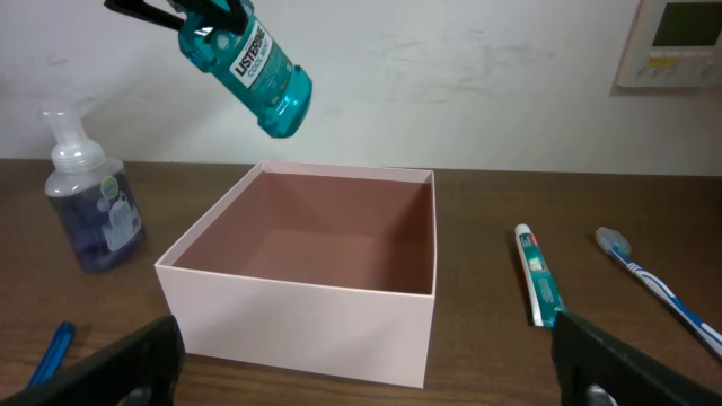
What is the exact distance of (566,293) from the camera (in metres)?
0.356

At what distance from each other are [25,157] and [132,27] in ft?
1.206

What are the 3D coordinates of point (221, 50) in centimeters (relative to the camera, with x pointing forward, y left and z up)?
(28.8, 10.8, 12.0)

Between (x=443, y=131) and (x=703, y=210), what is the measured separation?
37.0 centimetres

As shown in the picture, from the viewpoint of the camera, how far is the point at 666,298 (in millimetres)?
336

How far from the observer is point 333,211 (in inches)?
16.87

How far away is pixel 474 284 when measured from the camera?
0.368m

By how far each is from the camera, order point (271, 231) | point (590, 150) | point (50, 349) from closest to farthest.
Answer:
point (50, 349)
point (271, 231)
point (590, 150)

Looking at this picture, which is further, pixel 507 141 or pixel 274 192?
pixel 507 141

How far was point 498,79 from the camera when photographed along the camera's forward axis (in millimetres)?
547

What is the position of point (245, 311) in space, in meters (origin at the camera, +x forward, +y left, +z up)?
(0.255, 0.078, -0.077)

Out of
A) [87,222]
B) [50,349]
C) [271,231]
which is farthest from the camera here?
[271,231]

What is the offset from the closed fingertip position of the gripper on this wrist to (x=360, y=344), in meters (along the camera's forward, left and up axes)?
(0.153, -0.002, -0.062)

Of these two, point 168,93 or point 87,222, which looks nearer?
point 87,222

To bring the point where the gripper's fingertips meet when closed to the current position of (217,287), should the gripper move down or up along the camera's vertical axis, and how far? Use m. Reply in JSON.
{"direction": "down", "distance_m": 0.023}

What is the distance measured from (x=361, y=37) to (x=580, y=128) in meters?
0.369

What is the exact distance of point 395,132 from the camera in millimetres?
605

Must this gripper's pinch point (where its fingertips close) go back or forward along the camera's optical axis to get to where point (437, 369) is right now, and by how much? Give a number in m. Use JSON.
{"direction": "forward", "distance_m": 0.188}

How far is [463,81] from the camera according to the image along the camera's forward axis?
1.817 feet

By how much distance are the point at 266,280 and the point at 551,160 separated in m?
0.543

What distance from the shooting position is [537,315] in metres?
0.320

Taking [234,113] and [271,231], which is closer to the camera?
[271,231]

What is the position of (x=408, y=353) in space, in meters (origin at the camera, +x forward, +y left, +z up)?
(0.243, -0.034, -0.101)

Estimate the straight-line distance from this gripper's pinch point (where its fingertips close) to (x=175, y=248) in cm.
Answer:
22.0

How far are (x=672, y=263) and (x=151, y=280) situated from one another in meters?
0.558

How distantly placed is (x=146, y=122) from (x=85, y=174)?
314 mm

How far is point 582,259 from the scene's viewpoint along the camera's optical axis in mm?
402
